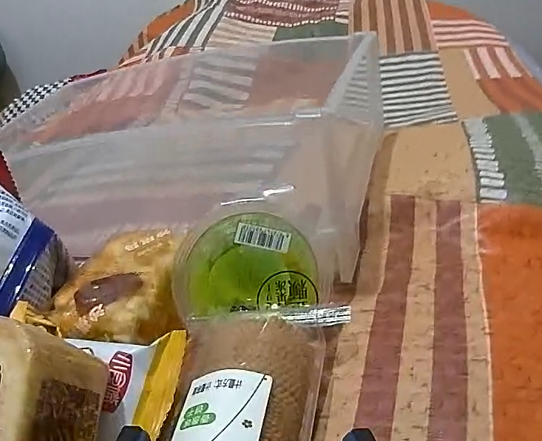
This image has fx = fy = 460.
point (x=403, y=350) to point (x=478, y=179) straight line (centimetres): 11.9
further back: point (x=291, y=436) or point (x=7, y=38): point (x=7, y=38)
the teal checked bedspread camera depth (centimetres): not in view
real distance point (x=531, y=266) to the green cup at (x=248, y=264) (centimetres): 12.9
